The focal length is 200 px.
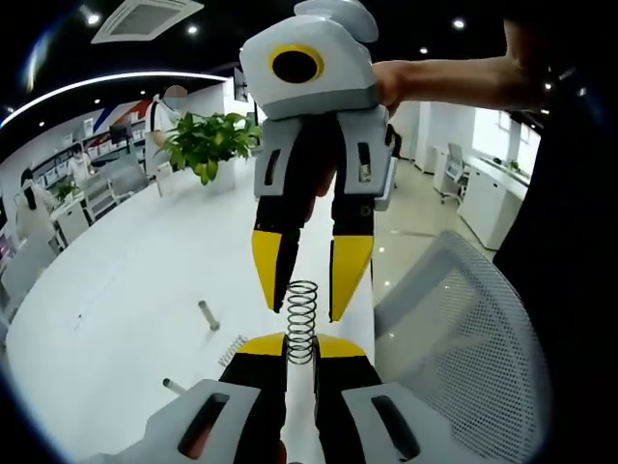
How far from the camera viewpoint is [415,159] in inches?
169.70

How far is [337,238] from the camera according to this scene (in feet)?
0.34

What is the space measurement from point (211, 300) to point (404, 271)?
4.992 ft

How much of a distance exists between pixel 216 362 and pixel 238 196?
566mm

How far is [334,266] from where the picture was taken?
101mm

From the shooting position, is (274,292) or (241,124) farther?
(241,124)

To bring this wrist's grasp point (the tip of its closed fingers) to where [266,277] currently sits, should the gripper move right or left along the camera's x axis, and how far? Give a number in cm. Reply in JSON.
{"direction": "left", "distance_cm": 2.5}

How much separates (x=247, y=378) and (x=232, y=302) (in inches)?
10.67

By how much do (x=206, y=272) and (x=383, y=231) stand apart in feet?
6.18

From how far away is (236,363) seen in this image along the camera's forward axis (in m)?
0.07

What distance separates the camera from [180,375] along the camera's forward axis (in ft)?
0.63

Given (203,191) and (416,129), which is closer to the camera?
(203,191)

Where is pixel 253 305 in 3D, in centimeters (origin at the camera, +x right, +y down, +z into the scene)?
(-8.0, 10.2, 30.5)

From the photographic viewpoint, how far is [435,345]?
0.20 m

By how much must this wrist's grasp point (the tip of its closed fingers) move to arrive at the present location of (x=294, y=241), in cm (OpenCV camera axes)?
(-0.9, -5.9, 0.9)

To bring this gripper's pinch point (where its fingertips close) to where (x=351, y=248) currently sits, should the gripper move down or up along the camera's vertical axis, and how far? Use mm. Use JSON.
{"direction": "up", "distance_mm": 55}

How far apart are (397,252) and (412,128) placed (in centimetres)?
438.4

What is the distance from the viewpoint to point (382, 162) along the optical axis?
0.10 metres

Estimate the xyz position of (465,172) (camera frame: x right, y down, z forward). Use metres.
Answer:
(2.197, -0.932, 2.014)

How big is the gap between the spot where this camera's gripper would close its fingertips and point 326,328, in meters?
0.17

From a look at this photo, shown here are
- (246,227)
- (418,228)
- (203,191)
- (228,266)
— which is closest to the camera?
(228,266)

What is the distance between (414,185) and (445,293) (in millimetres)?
3714

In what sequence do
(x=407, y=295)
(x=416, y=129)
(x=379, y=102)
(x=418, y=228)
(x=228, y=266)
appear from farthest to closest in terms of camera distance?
(x=416, y=129)
(x=418, y=228)
(x=228, y=266)
(x=407, y=295)
(x=379, y=102)

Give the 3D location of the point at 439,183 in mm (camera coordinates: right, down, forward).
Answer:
(2224, -951, 2719)

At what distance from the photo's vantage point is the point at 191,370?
20.3cm

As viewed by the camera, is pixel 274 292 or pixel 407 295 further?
pixel 407 295

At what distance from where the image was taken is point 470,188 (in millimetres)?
1866
